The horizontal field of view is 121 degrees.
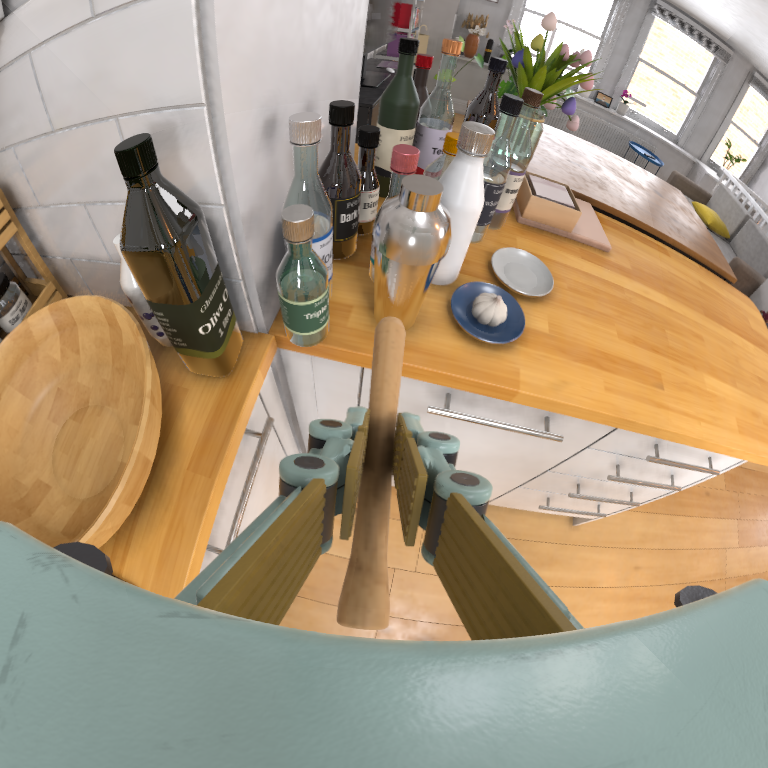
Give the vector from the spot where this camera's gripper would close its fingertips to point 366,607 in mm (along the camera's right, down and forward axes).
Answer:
(-7, 77, -39)

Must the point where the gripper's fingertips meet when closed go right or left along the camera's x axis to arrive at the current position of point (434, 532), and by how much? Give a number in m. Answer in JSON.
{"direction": "right", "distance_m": 0.020}

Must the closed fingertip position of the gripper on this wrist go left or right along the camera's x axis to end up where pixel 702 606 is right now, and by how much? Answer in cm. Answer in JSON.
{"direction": "right", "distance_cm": 4.2}

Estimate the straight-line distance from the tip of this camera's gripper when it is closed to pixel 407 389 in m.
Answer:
0.399

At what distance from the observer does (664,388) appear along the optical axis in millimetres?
535

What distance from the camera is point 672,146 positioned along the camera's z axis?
106.29 inches

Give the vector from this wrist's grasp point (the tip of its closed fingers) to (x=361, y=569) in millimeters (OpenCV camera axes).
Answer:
(-10, 61, -26)

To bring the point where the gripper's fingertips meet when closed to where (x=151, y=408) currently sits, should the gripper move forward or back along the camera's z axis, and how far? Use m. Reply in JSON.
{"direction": "forward", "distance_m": 0.102}

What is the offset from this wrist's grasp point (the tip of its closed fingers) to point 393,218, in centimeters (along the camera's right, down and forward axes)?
(1.1, -20.7, 15.4)

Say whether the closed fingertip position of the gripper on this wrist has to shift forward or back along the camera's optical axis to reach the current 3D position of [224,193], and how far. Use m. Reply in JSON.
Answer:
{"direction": "forward", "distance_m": 0.097}

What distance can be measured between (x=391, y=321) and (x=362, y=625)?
0.641 ft

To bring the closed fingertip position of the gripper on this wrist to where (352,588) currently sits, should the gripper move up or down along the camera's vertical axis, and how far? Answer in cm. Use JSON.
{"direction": "down", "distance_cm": 7.0}

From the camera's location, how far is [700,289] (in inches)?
28.95

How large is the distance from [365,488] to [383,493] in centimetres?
1.0

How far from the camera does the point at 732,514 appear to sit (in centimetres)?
135.4

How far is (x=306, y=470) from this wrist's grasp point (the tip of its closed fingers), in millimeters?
85

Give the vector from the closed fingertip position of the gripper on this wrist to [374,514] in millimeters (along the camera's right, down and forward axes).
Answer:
(-4, 35, -9)

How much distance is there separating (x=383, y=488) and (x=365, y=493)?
10 millimetres

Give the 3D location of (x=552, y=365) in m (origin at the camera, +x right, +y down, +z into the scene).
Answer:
(0.262, -0.029, 0.523)

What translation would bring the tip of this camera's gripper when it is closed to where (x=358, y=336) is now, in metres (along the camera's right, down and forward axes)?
(-0.034, -0.102, 0.310)
